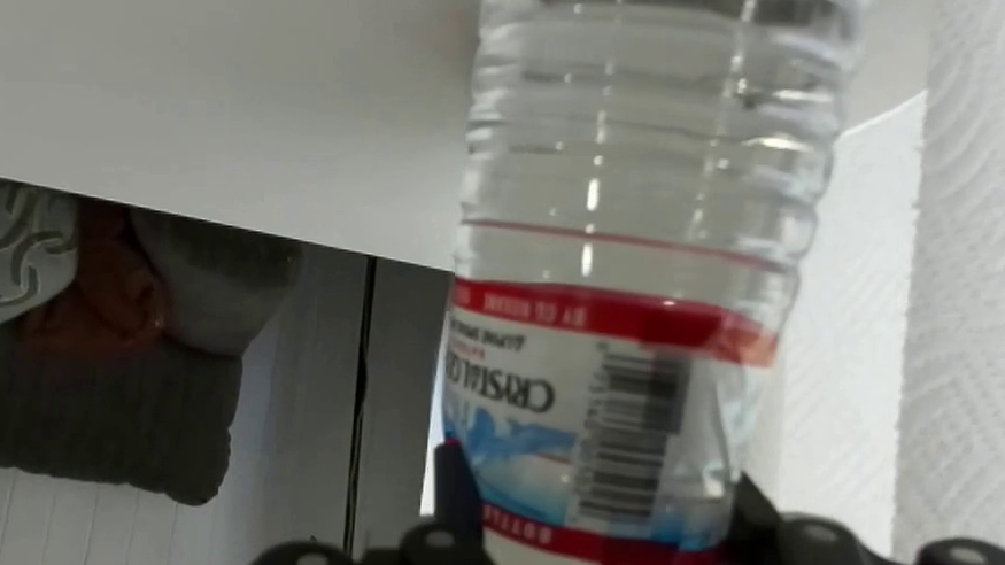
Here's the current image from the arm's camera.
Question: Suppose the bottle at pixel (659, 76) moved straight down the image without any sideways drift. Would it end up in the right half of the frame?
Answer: Yes

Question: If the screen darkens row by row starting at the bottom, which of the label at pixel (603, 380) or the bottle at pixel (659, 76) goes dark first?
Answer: The label

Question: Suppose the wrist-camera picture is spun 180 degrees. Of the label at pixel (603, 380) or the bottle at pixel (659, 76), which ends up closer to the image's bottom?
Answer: The bottle

